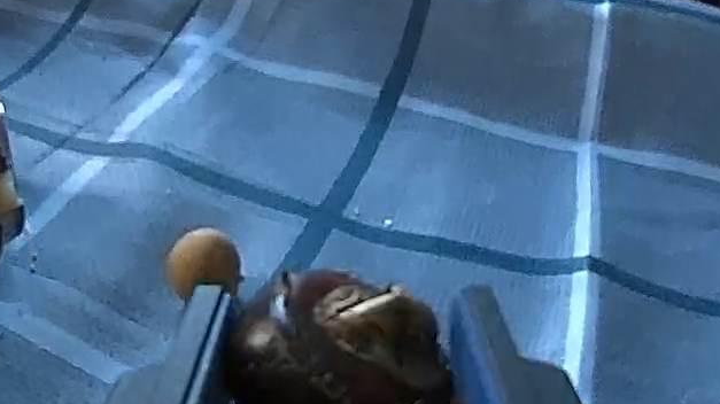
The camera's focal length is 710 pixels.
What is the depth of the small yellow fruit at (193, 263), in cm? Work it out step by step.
Actual size ~ 2.6 cm
Edge pixels: (164, 267), (239, 258)
Size in pixels = sqrt((239 - 164)**2 + (267 - 258)**2) = 76 px
Distance = focal length * actual size / size in pixels = 710 * 2.6 / 76 = 24.3 cm
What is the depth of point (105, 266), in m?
0.239
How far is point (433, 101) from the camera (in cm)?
36.2
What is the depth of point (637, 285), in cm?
24.5
